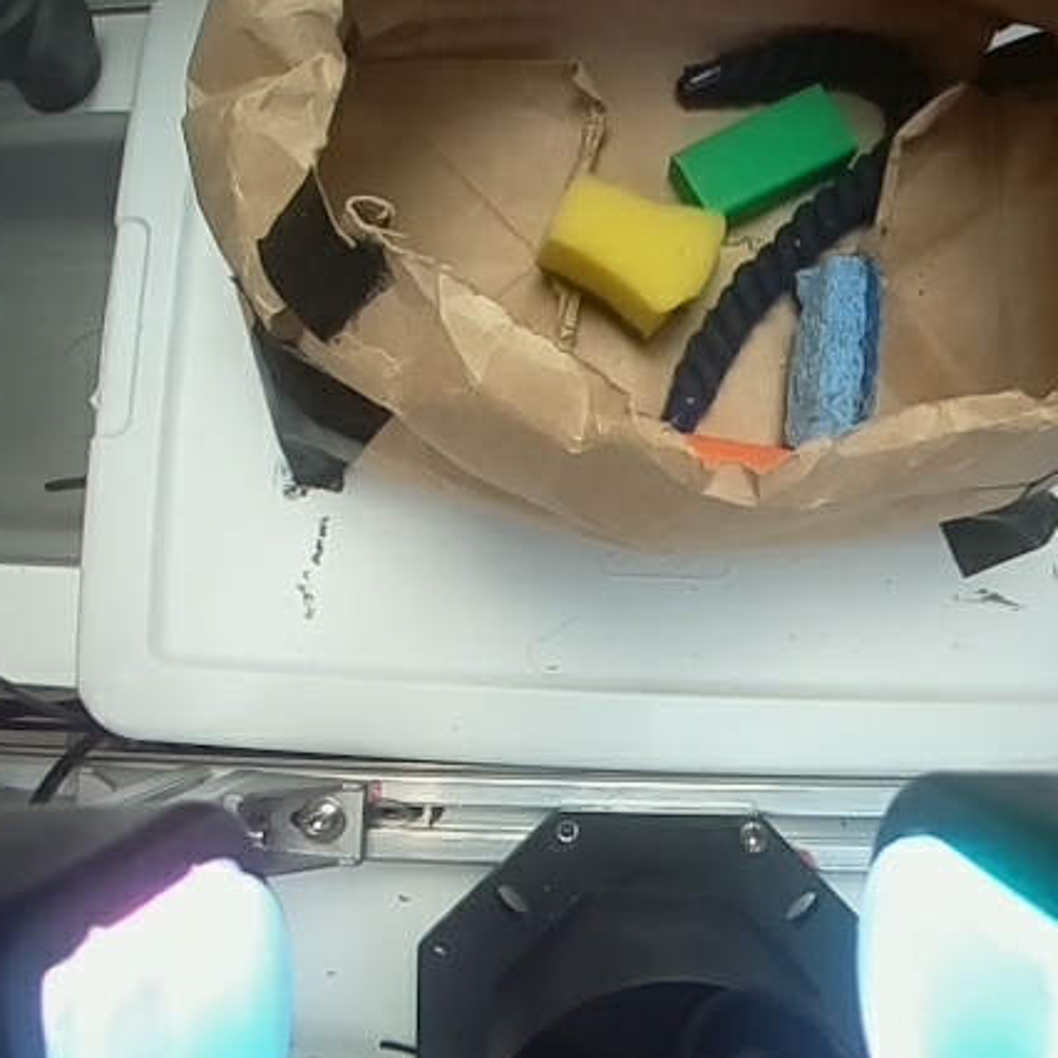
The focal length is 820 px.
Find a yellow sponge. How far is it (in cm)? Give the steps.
Pixel: (634, 249)
Edges: (552, 219), (706, 287)
Size in pixels = √((706 - 552)² + (287 - 219)²) = 168 px
Real size ≈ 5.4 cm
Depth = focal length · real size / size in pixels = 820 · 5.4 / 168 = 26.4 cm
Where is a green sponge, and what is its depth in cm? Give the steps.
Pixel: (768, 152)
Edges: (742, 119), (785, 200)
Size in pixels = √((785 - 742)² + (200 - 119)²) = 92 px
Real size ≈ 3.3 cm
Depth = focal length · real size / size in pixels = 820 · 3.3 / 92 = 29.4 cm
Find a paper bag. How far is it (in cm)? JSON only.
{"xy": [604, 465], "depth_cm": 16.6}
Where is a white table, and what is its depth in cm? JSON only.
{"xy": [634, 644], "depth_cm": 28.4}
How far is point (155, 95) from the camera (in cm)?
30.7
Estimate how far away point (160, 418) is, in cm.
29.3
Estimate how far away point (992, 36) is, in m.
0.28
